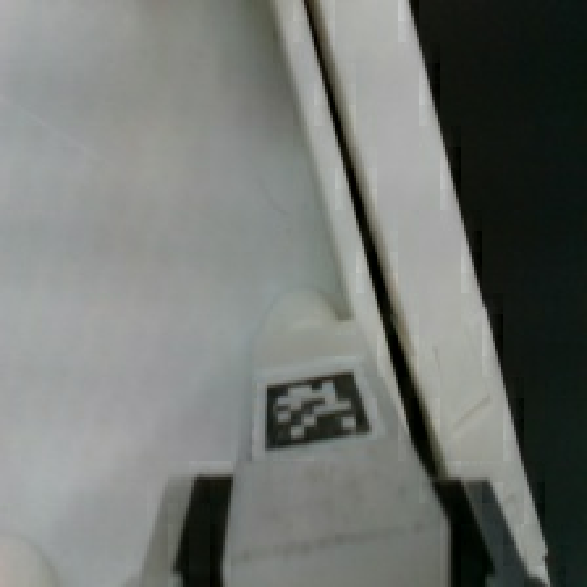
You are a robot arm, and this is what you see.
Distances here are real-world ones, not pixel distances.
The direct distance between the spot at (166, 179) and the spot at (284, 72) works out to 42 mm.
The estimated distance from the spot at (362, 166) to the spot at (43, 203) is 102 mm.
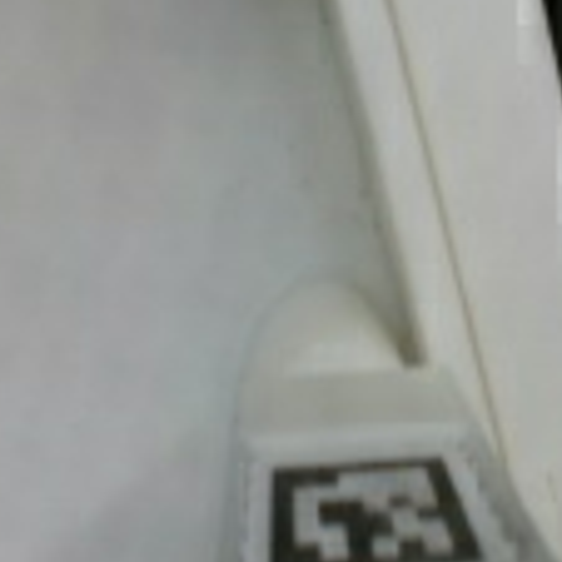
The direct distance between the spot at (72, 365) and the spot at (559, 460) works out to 87 mm.
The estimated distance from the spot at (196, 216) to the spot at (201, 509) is 32 mm.
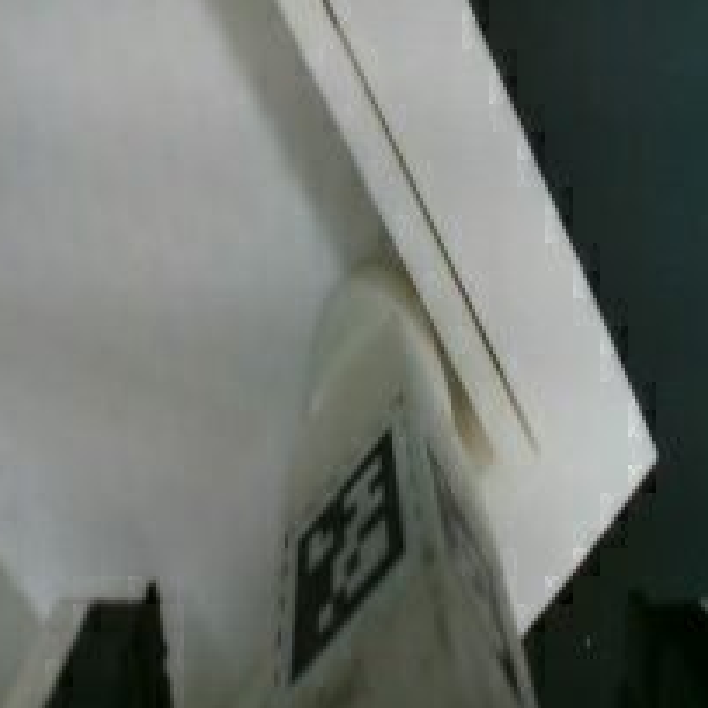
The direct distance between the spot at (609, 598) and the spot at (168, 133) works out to 147 mm.
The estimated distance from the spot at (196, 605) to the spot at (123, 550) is 22 mm.
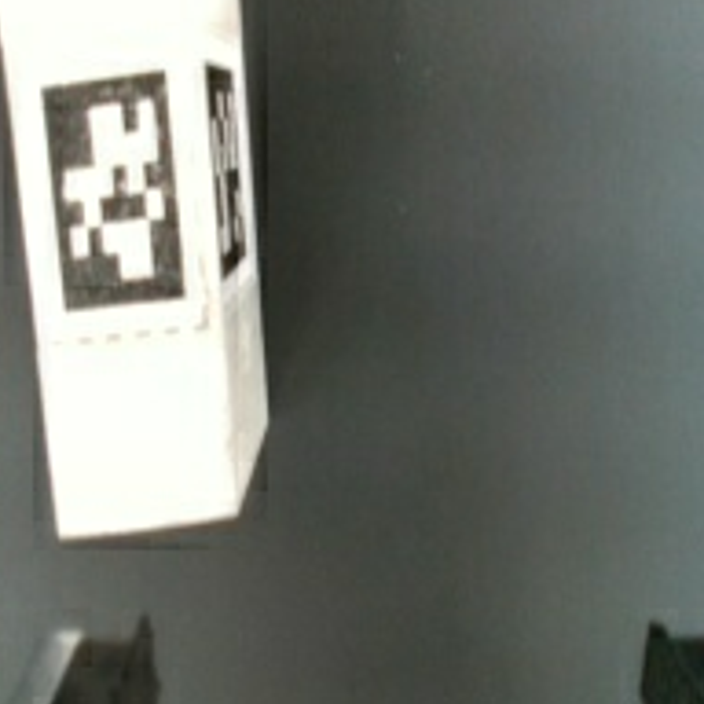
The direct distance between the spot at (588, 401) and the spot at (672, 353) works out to 18 mm.
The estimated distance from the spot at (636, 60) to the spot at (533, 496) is 55 mm.
